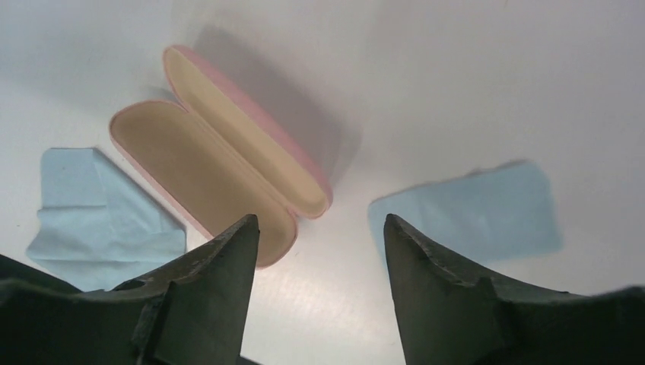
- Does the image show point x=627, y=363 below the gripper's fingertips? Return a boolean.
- True.
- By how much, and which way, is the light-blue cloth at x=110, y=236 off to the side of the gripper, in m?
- My estimate is 0.184 m to the left.
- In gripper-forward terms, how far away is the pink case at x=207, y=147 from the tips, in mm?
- The pink case at x=207, y=147: 107 mm.
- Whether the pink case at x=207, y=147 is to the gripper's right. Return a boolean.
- false
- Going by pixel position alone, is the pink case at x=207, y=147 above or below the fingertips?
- The pink case at x=207, y=147 appears above the fingertips in the camera image.
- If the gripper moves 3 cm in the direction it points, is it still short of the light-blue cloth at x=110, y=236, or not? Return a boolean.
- true
